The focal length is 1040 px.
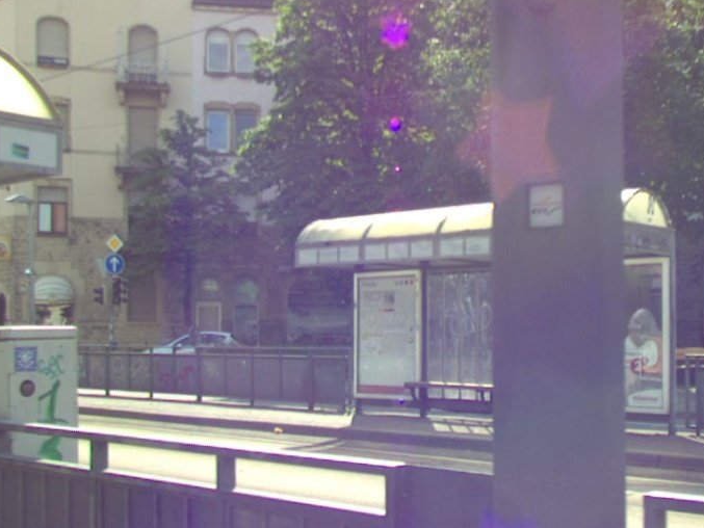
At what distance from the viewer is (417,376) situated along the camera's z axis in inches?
587

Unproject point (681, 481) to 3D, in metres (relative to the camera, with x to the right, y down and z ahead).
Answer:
(3.13, 2.01, 9.68)

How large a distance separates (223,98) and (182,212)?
7.20 meters

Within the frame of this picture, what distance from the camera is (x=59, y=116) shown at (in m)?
6.33

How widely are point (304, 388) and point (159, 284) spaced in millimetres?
28711

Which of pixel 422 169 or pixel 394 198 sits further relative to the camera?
pixel 422 169

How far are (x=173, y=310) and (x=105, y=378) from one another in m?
24.1

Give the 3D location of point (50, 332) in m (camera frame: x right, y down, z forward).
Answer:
(-1.23, 0.27, 4.29)

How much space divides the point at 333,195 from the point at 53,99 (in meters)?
22.2

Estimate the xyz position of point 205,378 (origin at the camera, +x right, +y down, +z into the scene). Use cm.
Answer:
(-258, 198, 1838)

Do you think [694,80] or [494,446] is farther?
[694,80]

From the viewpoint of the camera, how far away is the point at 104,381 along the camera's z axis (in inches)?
807

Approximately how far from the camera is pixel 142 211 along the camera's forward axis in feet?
132

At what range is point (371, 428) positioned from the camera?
13371 mm

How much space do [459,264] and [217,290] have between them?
31.1 meters

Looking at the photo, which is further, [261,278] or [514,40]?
[261,278]

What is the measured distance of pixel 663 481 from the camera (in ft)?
32.5

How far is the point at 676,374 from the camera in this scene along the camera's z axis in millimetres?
12305

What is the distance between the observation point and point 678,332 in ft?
40.8

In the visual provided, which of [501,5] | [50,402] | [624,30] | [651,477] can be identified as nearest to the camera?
[624,30]

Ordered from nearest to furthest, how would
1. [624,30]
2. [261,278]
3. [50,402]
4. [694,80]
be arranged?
[624,30] < [50,402] < [694,80] < [261,278]

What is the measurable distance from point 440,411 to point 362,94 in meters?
14.6

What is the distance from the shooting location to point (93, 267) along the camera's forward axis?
144ft
